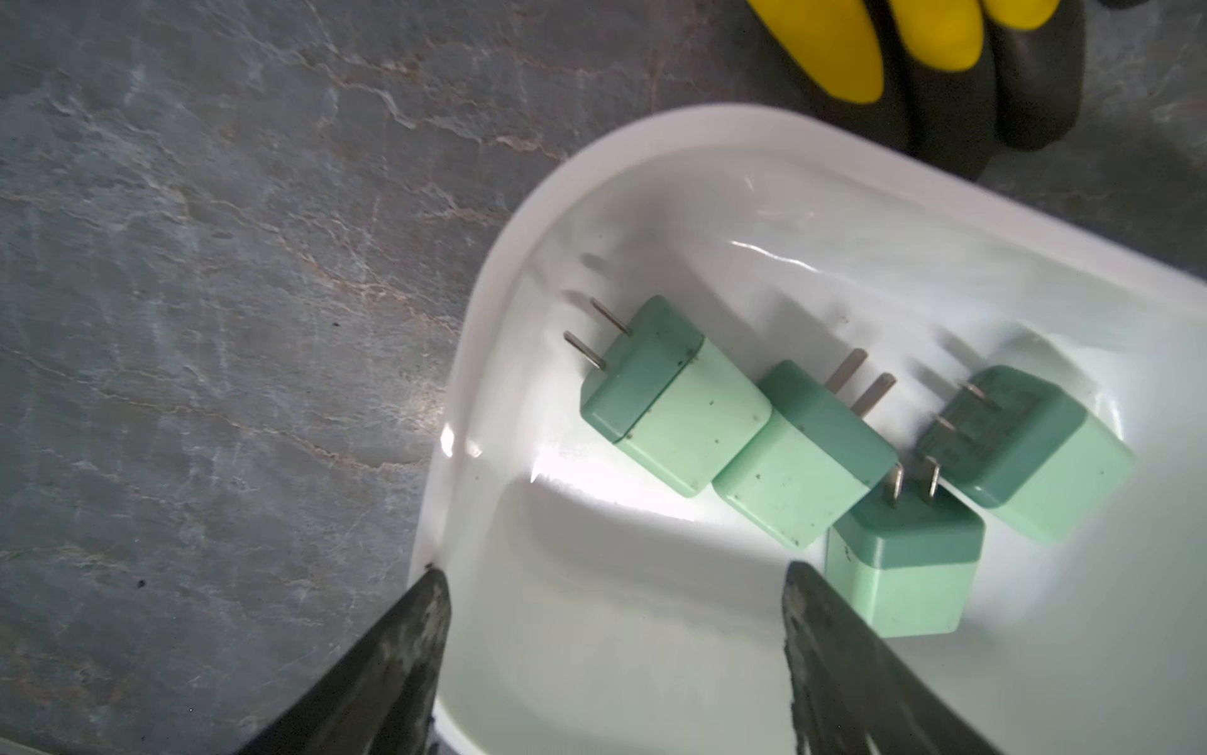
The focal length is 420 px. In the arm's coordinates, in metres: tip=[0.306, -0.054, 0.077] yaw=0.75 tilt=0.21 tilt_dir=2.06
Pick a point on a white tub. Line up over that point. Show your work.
White tub: at (522, 215)
Spot straight below the gripper: (597, 463)
Offset right in the picture ≈ -0.015 m
Offset up in the picture ≈ 0.078 m
Picture right, in the arm's axes = (cos(yaw), sin(yaw)) = (cos(0.75), sin(0.75)) = (0.732, 0.682)
Picture up, in the arm's axes = (-sin(yaw), cos(yaw)) = (-0.682, 0.732)
Move = offset right * picture right + offset up * picture up = -0.015 * (0.732, 0.682) + 0.078 * (-0.682, 0.732) = (-0.064, 0.047) m
New position = tip + move = (0.306, -0.054) + (-0.064, 0.047) = (0.242, -0.007) m
Length of the move = sqrt((-0.064)^2 + 0.047^2) = 0.079 m
Lined up before the move (within 0.02 m)? 0.079 >= 0.02, so no
